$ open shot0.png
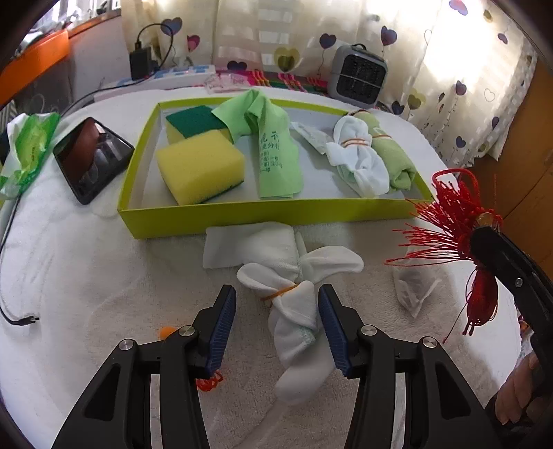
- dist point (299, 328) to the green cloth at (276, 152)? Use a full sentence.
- In the real scene, point (299, 328) and the green cloth at (276, 152) are separated by 13.0 cm, point to point.
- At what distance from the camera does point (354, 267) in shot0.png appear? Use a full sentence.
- As far as I can tell, point (354, 267) in shot0.png is 12.6 cm from the camera.
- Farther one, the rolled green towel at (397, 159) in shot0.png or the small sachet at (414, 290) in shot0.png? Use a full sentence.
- Between the small sachet at (414, 290) in shot0.png and the rolled green towel at (397, 159) in shot0.png, the one that lies farther from the camera is the rolled green towel.
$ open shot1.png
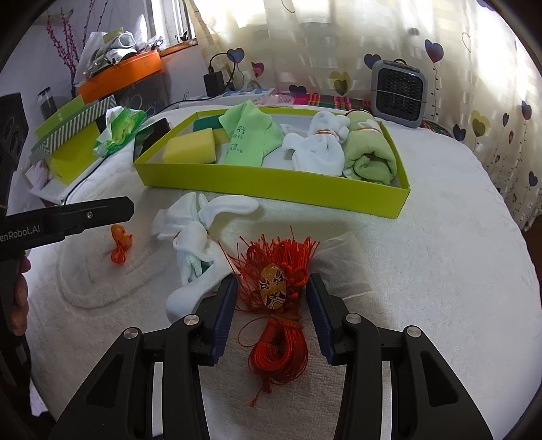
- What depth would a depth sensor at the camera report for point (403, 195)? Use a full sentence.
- In this image, the depth of point (403, 195) is roughly 13.5 cm.
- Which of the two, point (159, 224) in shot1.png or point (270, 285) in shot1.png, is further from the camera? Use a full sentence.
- Seen from the camera, of point (159, 224) in shot1.png and point (270, 285) in shot1.png the further one is point (159, 224) in shot1.png.
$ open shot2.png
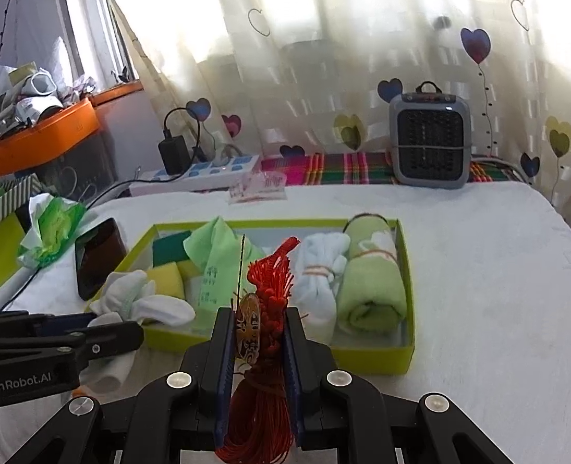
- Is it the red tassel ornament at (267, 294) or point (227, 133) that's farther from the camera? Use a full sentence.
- Out of the red tassel ornament at (267, 294) and point (227, 133), the one further from the camera is point (227, 133).
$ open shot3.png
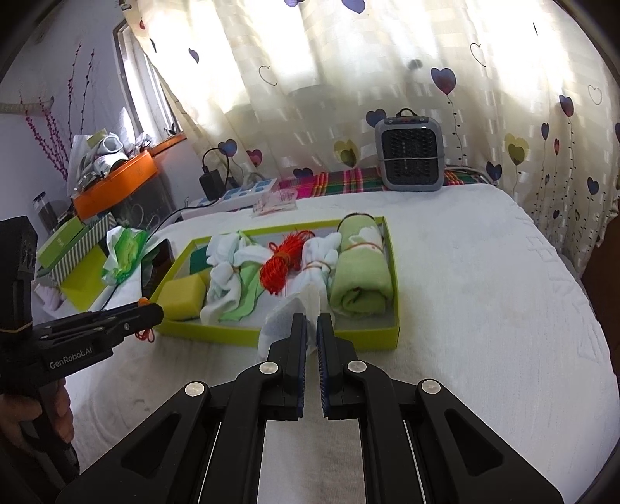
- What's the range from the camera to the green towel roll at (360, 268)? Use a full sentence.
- The distance between the lens and the green towel roll at (360, 268) is 19.1 cm.
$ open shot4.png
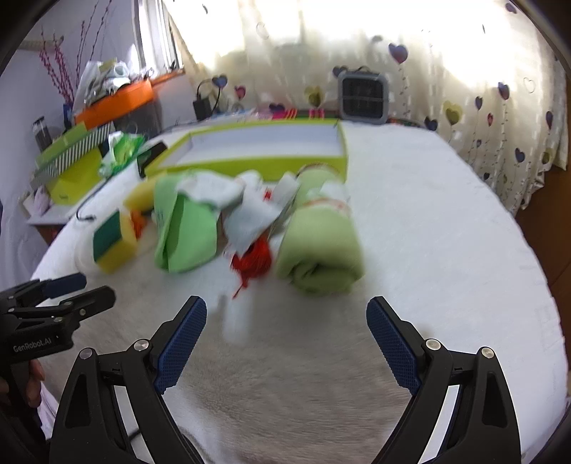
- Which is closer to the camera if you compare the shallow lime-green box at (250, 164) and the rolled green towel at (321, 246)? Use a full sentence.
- From the camera's viewpoint, the closer of the shallow lime-green box at (250, 164) and the rolled green towel at (321, 246) is the rolled green towel.
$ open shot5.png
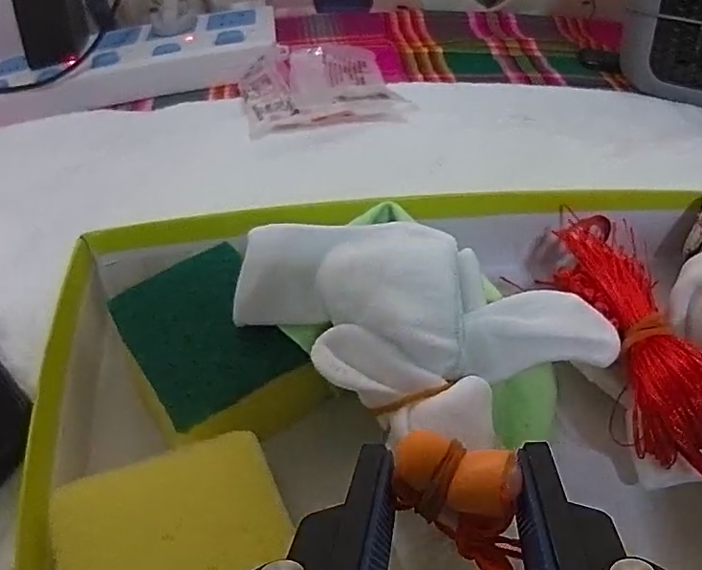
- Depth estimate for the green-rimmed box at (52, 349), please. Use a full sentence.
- As far as I can tell, the green-rimmed box at (52, 349) is 15.5 cm from the camera.
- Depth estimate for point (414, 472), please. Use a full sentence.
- Measured from the camera, point (414, 472) is 10.7 cm away.
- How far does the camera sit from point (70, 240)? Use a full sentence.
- Point (70, 240) lies at roughly 23.6 cm from the camera.
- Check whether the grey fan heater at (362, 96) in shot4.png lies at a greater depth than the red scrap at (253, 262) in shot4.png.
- yes
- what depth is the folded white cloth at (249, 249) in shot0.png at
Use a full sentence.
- The photo places the folded white cloth at (249, 249) in shot0.png at a depth of 12.7 cm.
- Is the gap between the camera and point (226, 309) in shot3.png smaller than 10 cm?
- no
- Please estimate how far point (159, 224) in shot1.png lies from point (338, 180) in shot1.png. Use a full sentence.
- As the crow flies, point (159, 224) in shot1.png to point (338, 180) in shot1.png is 14.8 cm.
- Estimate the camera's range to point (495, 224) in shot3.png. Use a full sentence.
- The estimated depth of point (495, 224) in shot3.png from the camera is 25.2 cm.
